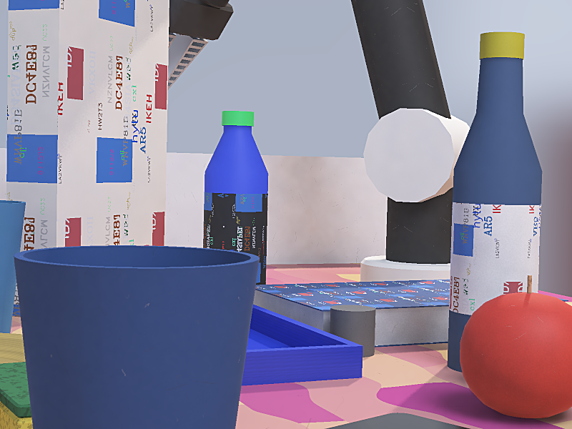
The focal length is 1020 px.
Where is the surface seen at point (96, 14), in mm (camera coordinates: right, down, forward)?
(-168, -178, 909)

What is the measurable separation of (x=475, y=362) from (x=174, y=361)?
27.7 centimetres

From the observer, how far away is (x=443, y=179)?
41.76 inches

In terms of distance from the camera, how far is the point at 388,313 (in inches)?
30.98

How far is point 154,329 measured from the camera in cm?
31.7

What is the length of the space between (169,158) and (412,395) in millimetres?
776

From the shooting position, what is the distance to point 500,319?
55.4 centimetres

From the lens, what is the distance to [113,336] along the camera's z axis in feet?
1.036

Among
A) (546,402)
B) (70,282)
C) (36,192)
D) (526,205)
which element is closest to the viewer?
(70,282)

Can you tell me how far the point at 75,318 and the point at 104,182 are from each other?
24.64 inches

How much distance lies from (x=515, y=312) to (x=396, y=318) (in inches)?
9.51

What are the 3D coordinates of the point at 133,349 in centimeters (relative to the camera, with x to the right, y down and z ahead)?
(-4.7, 4.2, 31.7)

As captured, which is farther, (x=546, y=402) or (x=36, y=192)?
(x=36, y=192)

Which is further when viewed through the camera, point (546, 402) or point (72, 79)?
point (72, 79)

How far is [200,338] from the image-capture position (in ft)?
1.065

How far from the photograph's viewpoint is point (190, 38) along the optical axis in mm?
1254

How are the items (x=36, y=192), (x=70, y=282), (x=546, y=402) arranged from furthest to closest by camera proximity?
(x=36, y=192) → (x=546, y=402) → (x=70, y=282)

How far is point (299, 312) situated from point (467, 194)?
0.184 metres

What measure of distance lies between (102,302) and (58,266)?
0.059ft

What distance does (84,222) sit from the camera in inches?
35.60

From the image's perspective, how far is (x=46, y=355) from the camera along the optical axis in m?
0.326

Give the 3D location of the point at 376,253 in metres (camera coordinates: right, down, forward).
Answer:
(0.129, 0.056, 1.454)

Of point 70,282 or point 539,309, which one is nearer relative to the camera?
point 70,282
